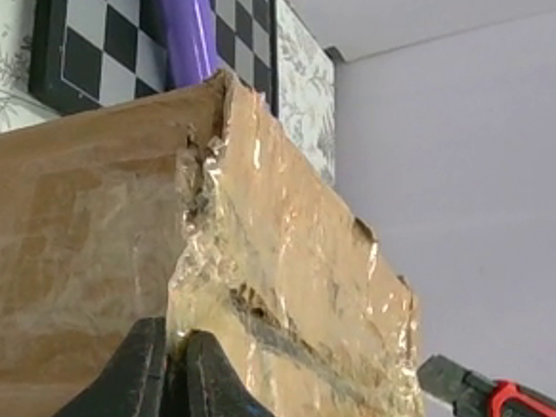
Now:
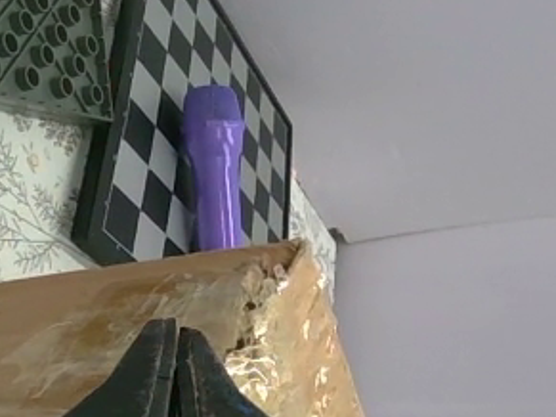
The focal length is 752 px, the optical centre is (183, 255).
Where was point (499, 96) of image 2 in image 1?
out of view
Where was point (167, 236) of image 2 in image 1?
[137, 77]
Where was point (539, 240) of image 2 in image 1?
[552, 36]
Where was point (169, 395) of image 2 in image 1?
on the gripper
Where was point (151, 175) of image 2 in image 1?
[111, 10]
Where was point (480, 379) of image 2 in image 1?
[491, 192]
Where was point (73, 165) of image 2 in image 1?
[21, 9]
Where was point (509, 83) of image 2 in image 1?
out of view
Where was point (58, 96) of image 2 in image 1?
out of view
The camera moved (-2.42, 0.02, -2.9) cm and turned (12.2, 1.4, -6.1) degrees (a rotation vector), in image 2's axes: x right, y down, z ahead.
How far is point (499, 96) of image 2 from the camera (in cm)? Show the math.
Match in image 1: out of view, so can't triangulate
Estimated depth ≈ 76.7 cm
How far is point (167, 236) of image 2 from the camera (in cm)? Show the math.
Match in image 1: (137, 77)
Lens distortion: small
Corrected for the turn = (137, 77) rotated by (-12.2, -1.4, 6.1) degrees = (130, 235)
Parallax in x = 130 − 167 = -37 px
Pixels from centre = 130 − 183 = -53 px
Depth = (focal length × move right − pixels from centre × move ahead) / parallax = (752 × (-2.42) − (-53) × (-2.9)) / (-37) = (-1819.84 − 153.7) / (-37) = -1973.54 / (-37) = 53.3 cm
